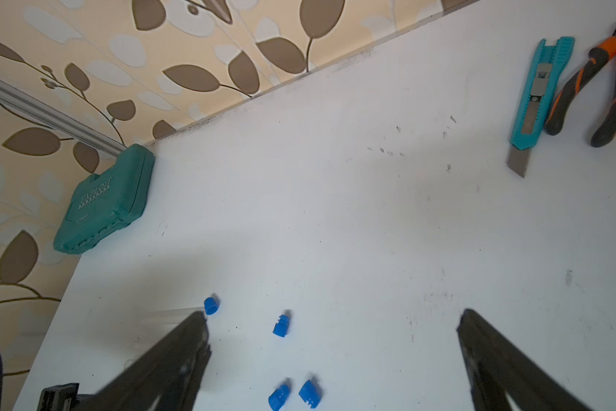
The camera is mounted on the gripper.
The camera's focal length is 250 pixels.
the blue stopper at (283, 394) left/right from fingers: Left by 0.049 metres.
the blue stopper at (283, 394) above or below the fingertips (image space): Below.
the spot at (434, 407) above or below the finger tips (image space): Below.
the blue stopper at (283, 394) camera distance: 0.269 metres.
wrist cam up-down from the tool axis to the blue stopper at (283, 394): Down by 0.223 metres.
